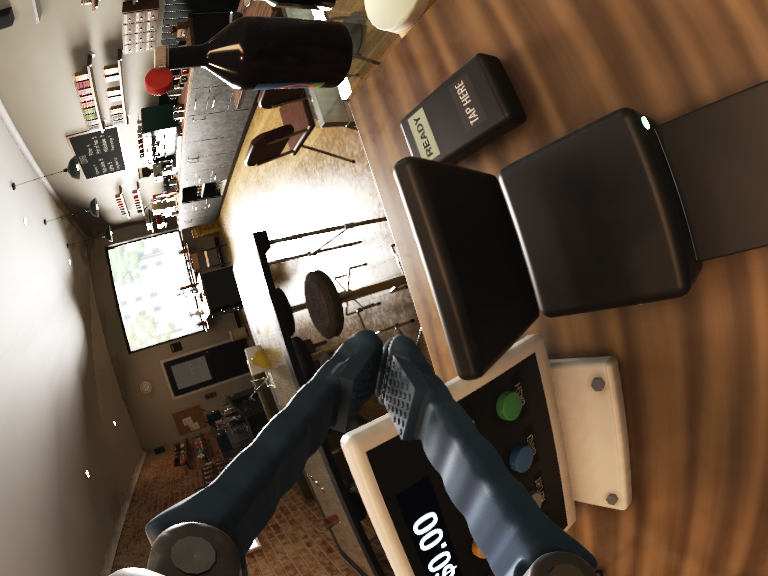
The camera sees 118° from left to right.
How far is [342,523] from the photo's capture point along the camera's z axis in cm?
184.1

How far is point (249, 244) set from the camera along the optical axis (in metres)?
1.738

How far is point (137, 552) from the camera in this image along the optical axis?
100.72 inches

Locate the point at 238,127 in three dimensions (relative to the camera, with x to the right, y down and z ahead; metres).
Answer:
(-1.809, -1.996, 4.119)

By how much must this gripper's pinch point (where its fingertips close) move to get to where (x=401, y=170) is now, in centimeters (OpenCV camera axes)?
(1.1, -9.4, 0.8)

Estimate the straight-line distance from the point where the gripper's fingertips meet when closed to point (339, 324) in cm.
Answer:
158.1

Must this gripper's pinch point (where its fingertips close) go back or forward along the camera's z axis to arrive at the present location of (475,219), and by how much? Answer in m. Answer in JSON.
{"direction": "forward", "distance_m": 0.043}

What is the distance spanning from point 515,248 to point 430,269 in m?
0.110

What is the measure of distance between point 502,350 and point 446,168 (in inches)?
4.26

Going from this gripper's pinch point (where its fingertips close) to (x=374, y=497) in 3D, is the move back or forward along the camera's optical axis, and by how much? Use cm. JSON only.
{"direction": "forward", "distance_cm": 6.1}

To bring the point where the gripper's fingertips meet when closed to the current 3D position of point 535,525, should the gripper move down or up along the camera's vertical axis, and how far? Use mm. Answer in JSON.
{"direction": "down", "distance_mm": 25}

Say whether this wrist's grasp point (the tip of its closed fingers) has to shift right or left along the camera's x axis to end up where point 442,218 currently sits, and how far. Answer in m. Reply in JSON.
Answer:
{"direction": "right", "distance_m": 0.032}

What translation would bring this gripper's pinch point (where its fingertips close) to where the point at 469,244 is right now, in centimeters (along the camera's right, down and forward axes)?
(4.9, -5.9, 2.7)

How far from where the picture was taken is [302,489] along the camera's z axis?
326.4 cm

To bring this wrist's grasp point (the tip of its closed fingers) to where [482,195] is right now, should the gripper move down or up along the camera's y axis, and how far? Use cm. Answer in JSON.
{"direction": "up", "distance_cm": 9.6}

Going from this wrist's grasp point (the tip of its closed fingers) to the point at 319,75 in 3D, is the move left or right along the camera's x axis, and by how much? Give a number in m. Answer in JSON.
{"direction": "left", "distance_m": 0.094}

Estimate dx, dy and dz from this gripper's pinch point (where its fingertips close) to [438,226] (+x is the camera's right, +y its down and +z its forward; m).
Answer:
(0.029, -0.065, 0.006)

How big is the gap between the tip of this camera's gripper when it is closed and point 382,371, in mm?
12

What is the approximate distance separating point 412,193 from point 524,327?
12.3 cm

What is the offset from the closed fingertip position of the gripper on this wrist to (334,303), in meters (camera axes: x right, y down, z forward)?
(-0.223, 0.036, 1.519)
